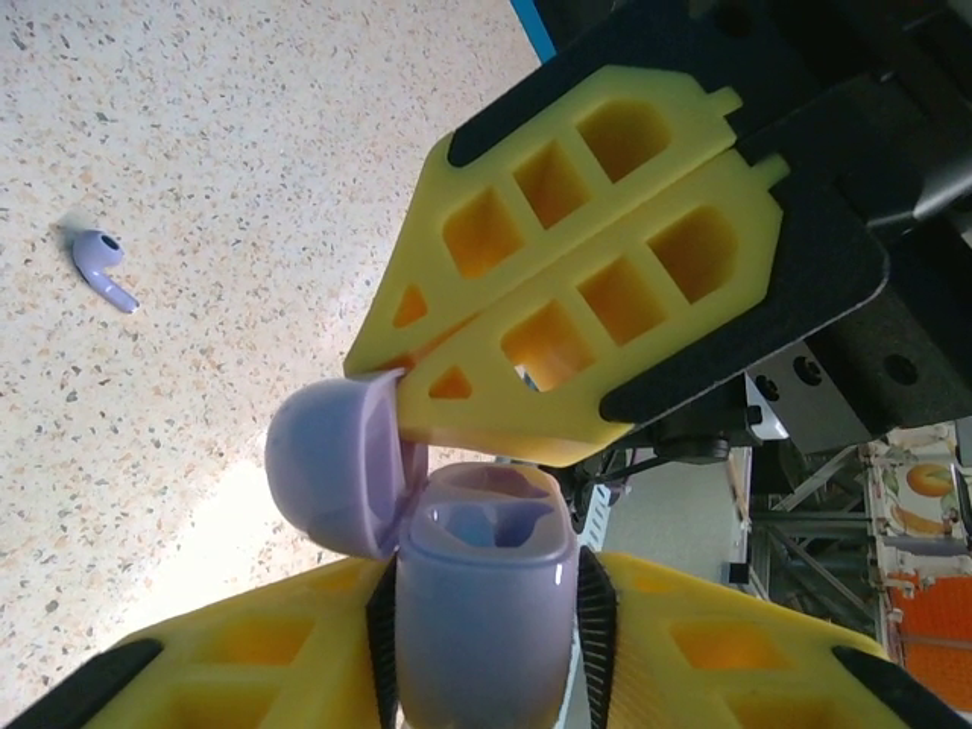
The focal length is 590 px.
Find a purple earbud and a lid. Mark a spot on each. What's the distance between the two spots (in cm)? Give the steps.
Purple earbud: pixel (96, 251), depth ≈ 21.0 cm
Lid: pixel (345, 479), depth ≈ 6.5 cm
Gap in the image plane ≈ 13.5 cm
Depth gap = 21.0 − 6.5 = 14.5 cm
Straight-line distance = √(gap in the image plane² + depth gap²) = √(13.5² + 14.5²) = 19.8 cm
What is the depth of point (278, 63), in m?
0.303
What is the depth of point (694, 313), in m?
0.076
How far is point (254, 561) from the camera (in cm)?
25.8
